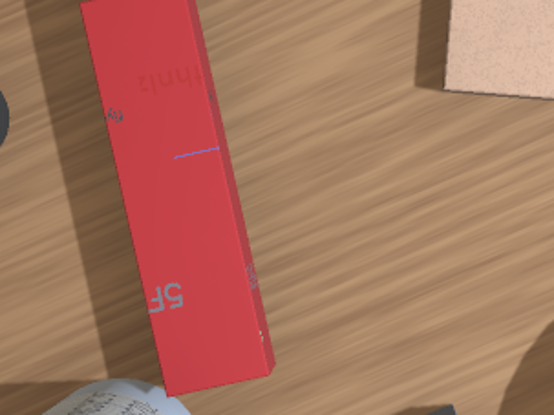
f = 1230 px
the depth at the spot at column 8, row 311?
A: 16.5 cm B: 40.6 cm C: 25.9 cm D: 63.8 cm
D
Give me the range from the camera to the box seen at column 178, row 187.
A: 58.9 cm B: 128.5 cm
A
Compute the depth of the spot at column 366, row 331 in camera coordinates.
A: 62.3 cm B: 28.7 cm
A
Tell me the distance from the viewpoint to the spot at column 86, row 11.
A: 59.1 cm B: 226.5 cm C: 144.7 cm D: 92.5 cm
A
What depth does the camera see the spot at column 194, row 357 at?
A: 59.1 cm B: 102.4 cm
A
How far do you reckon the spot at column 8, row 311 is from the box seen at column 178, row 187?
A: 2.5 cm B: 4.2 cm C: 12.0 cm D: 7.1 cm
C
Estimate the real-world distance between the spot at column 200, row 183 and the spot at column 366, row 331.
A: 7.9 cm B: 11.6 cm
B
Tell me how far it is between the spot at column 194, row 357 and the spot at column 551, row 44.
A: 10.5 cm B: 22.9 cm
B
